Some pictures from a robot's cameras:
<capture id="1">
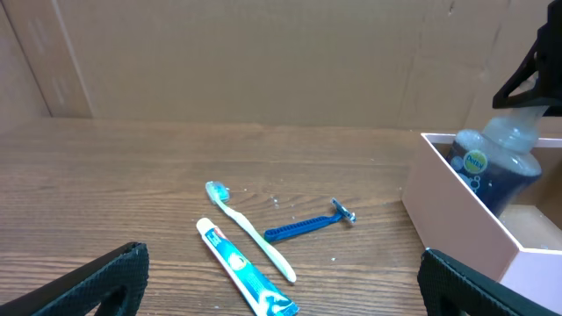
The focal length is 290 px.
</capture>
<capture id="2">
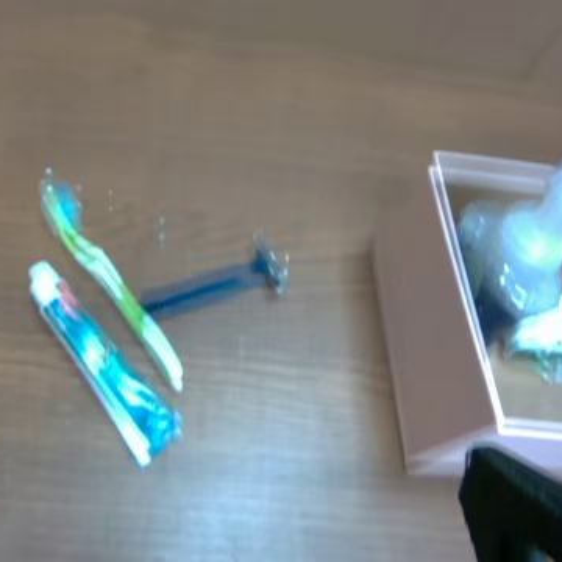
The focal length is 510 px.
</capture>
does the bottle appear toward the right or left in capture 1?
right
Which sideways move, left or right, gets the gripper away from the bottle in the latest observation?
left
